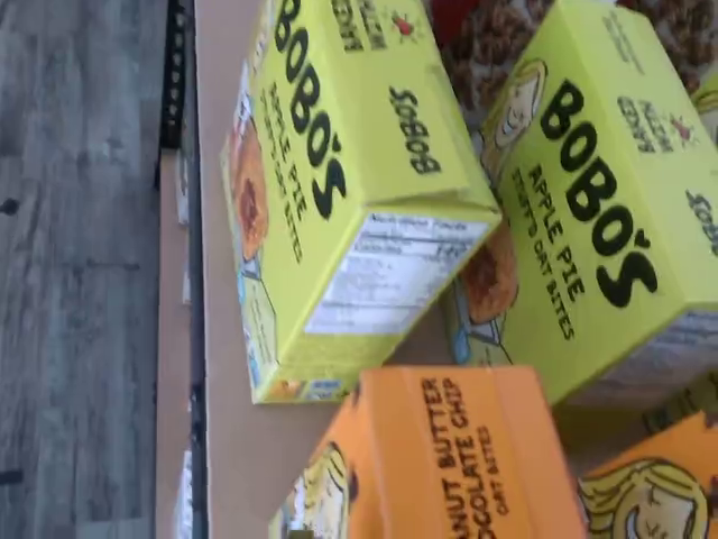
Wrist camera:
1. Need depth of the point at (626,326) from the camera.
The camera is 23.0 cm from the point at (626,326).
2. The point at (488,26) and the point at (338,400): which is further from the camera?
The point at (488,26) is farther.
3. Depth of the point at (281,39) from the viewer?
Maybe 26.0 cm.
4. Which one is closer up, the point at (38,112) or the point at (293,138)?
The point at (293,138) is closer.
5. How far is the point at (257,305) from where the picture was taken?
The point at (257,305) sits about 29.3 cm away.
